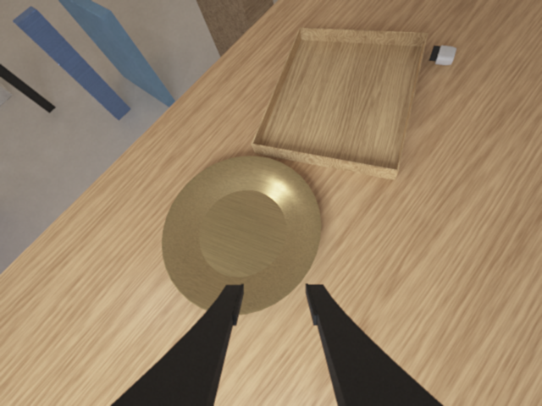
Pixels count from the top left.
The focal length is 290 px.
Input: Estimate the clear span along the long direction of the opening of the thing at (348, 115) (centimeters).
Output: approximately 23 cm
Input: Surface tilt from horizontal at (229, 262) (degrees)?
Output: approximately 0 degrees
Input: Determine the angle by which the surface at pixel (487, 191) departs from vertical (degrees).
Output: approximately 90 degrees
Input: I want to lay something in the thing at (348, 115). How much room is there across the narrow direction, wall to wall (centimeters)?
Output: approximately 19 cm
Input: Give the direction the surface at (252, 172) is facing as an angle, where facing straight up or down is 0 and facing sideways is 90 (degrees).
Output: approximately 24 degrees
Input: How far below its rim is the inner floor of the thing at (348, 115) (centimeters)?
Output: approximately 2 cm
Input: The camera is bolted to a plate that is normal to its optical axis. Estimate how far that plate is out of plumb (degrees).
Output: approximately 64 degrees
